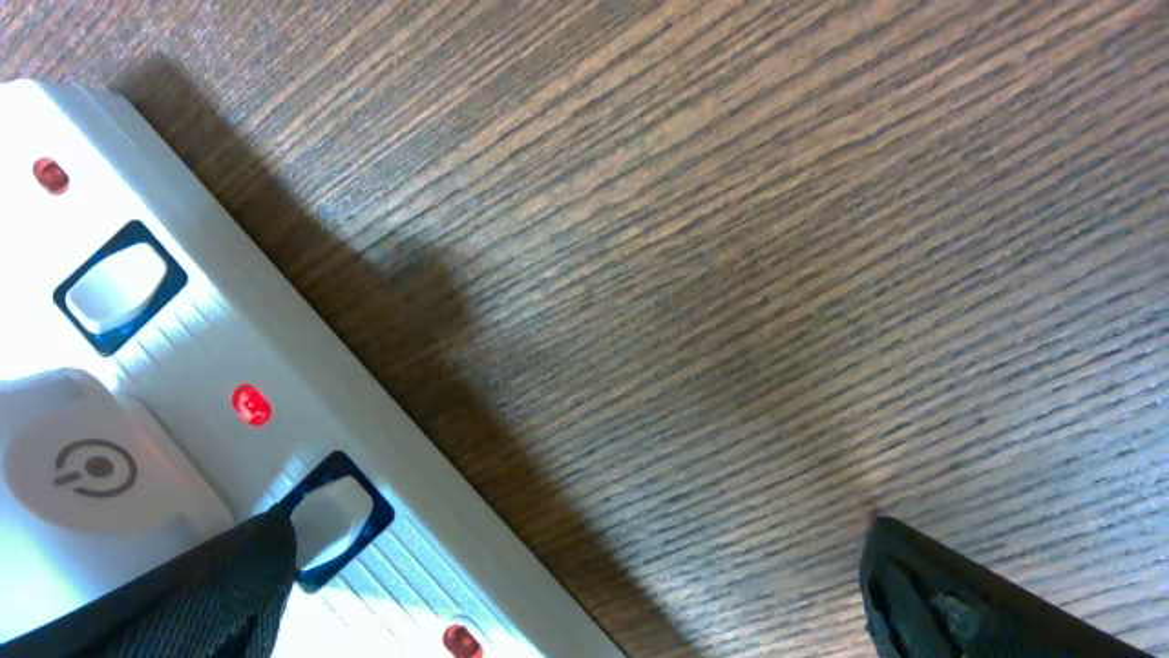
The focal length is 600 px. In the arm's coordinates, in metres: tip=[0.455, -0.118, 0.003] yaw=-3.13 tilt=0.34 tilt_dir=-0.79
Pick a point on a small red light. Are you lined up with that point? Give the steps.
Small red light: at (252, 408)
Spot straight below the gripper: (597, 502)
Gap right in the picture: about -0.055 m
Gap up in the picture: about 0.020 m
Picture right, in the arm's axes = (cos(yaw), sin(yaw)) = (cos(-3.13), sin(-3.13)) = (-1.000, -0.012)
Picture up, in the arm's axes = (-sin(yaw), cos(yaw)) = (0.012, -1.000)
Move = gap right * picture right + gap up * picture up = -0.055 * (-1.000, -0.012) + 0.020 * (0.012, -1.000) = (0.055, -0.019) m
Target = tip + move = (0.455, -0.118) + (0.055, -0.019) = (0.510, -0.137) m
Distance to move = sqrt(0.055^2 + (-0.019)^2) = 0.058 m
Lined up (within 0.02 m)? 0.058 >= 0.02, so no
